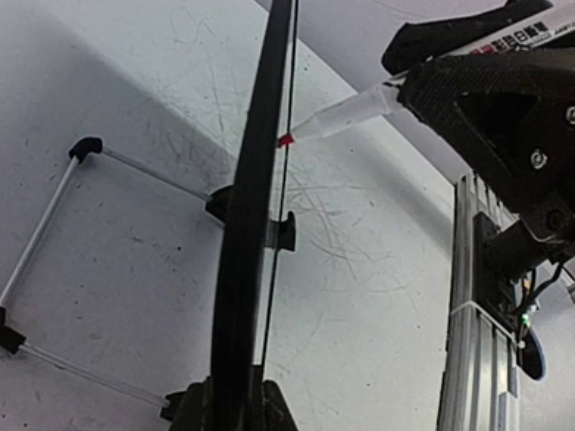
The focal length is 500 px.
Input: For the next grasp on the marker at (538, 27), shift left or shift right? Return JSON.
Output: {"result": "right"}
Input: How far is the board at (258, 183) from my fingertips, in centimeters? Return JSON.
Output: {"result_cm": 4.6}
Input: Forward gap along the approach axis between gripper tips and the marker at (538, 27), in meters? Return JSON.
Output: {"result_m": 0.082}
